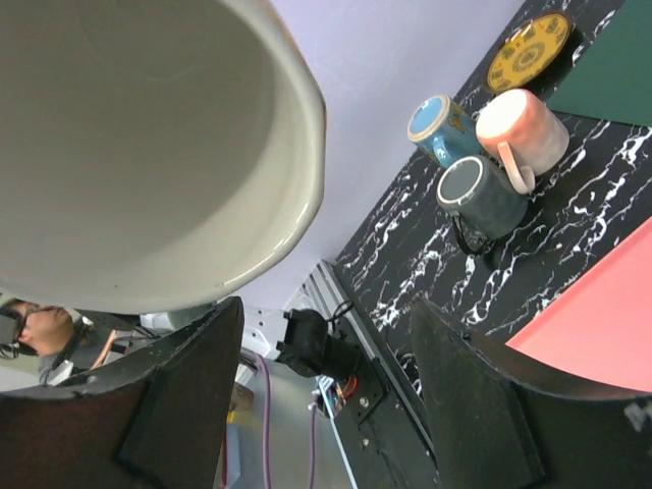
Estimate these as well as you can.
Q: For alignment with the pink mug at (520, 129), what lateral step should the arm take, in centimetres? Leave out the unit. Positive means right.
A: +23.5
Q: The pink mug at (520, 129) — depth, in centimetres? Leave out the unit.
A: 48.4
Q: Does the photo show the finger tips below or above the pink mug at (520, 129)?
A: below
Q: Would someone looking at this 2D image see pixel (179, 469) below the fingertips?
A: yes
